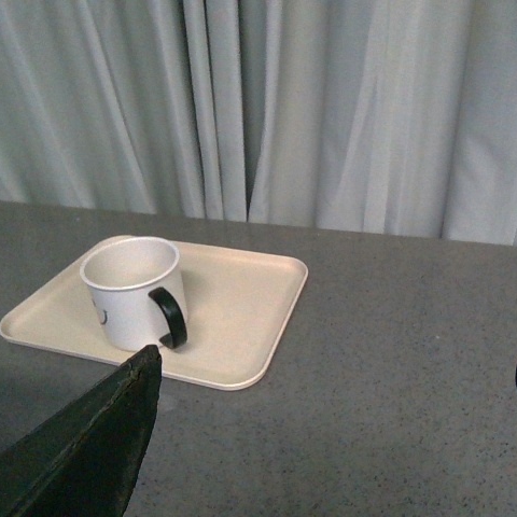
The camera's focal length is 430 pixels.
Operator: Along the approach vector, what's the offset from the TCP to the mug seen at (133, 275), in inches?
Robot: roughly 12.6 in
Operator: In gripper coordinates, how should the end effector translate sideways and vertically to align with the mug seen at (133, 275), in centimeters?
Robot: 19.6 cm left, 17.5 cm down
